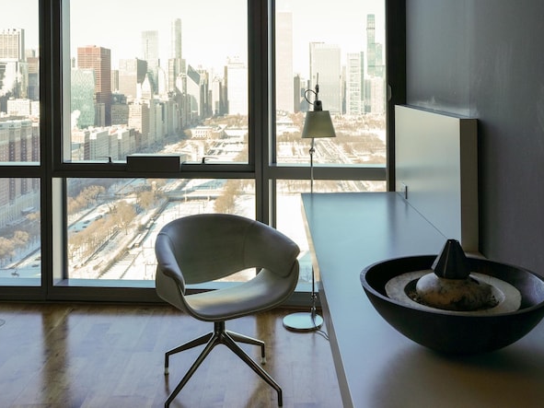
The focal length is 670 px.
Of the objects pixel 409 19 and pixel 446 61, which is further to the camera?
pixel 409 19

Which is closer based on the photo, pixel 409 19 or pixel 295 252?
pixel 295 252

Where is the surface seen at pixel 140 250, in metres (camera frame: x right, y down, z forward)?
(-0.94, 0.33, 4.80)

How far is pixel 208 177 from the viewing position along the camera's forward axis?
15.3 feet

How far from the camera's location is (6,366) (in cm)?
361

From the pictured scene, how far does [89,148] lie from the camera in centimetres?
479

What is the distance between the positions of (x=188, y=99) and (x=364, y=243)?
2.38 meters

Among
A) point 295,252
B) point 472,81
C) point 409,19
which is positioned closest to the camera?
point 472,81

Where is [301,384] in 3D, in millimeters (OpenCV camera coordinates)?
(148, 906, 3383)

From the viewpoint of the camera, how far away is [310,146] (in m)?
4.64

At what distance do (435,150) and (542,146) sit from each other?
3.72ft

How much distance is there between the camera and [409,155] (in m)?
3.77

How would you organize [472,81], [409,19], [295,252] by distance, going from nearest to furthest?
[472,81] → [295,252] → [409,19]

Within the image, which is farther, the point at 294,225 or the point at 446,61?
the point at 294,225

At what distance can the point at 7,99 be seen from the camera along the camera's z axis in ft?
15.6

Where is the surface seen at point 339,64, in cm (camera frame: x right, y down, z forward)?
(46, -96, 461)

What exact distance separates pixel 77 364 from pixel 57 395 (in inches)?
15.3

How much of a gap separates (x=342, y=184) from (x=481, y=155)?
2.17 meters

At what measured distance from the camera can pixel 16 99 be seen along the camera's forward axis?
15.6ft

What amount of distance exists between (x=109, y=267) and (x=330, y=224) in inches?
86.1

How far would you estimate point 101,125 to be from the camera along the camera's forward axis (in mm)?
4761

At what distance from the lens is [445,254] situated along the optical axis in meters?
1.41

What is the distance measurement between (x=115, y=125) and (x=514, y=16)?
324 centimetres
